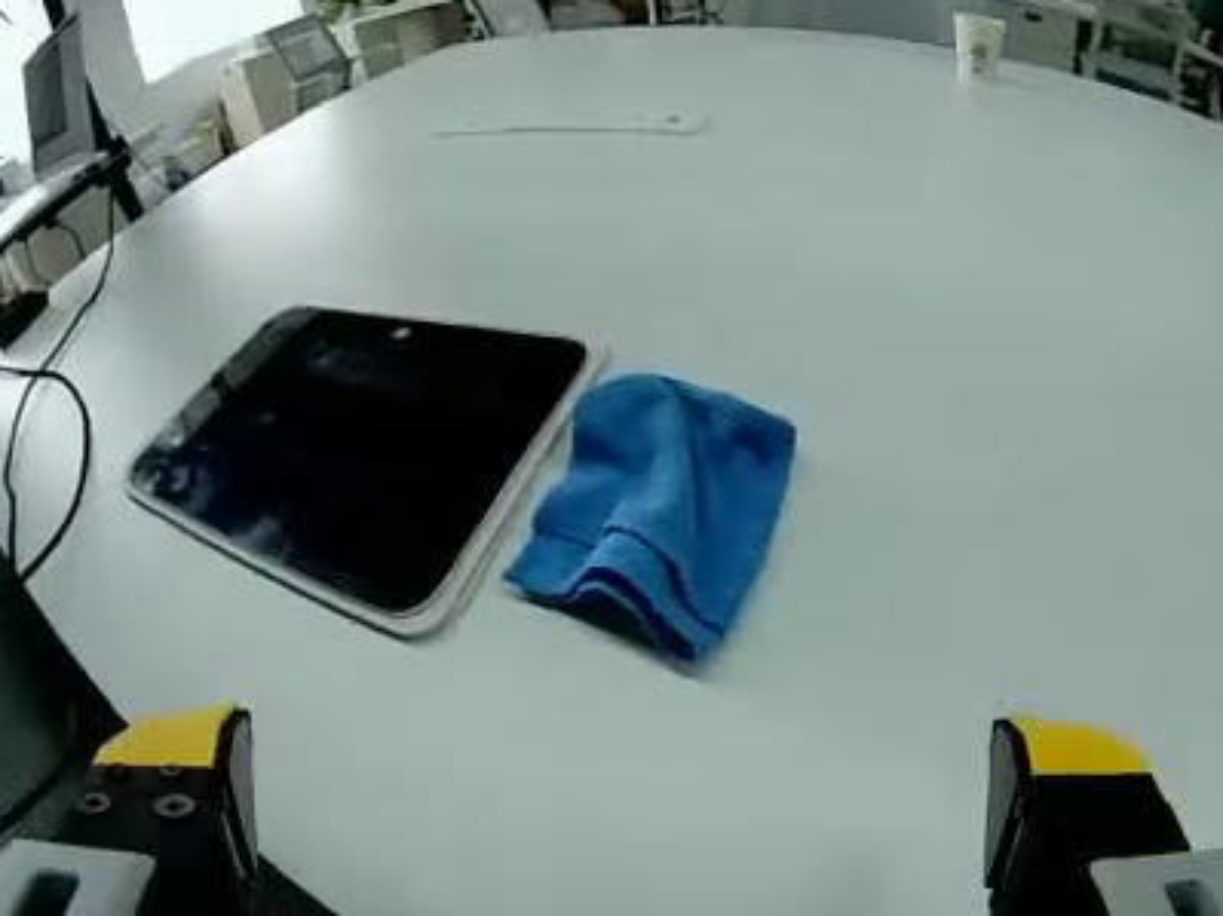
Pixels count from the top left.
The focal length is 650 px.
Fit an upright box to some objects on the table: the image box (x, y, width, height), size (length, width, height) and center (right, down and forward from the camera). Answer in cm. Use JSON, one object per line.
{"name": "blue cloth", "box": [506, 374, 288, 288], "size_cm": [9.6, 7.9, 2.5], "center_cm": [1.5, 1.6, 21.9]}

